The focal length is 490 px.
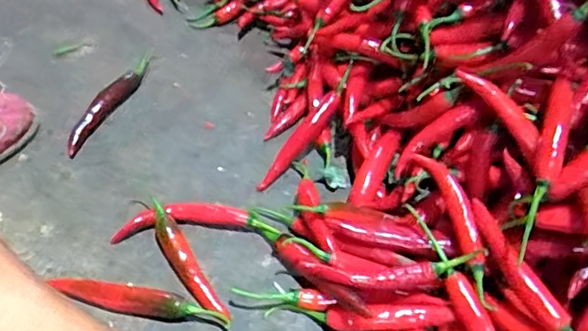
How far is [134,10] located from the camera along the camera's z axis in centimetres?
66.2

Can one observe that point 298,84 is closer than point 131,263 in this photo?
No

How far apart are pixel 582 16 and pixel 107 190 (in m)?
0.43

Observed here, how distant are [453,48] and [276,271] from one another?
0.25m

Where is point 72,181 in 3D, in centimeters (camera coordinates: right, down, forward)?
(-21.7, 1.6, 49.0)

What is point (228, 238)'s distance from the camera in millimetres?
452

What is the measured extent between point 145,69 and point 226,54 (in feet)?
0.33

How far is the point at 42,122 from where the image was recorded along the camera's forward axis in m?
0.53

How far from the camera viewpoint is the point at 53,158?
0.50 meters

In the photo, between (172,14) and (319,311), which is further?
(172,14)

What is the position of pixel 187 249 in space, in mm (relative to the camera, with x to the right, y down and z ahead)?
(-93, 73, 433)

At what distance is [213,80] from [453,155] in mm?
296

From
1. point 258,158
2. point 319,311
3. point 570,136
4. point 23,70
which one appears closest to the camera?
point 570,136

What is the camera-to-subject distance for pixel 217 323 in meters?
0.40

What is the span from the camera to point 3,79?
1.867 ft

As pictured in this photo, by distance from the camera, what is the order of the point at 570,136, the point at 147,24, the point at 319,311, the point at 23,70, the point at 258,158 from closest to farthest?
the point at 570,136 < the point at 319,311 < the point at 258,158 < the point at 23,70 < the point at 147,24

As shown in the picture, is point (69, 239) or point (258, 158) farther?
point (258, 158)

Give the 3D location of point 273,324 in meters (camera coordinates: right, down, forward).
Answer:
(-0.016, 0.130, 0.405)

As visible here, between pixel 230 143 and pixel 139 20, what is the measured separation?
246mm

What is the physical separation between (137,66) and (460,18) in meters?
0.36

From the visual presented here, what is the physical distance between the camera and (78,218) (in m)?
0.47

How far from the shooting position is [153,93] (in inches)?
22.23

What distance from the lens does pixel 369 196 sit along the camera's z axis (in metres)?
0.45
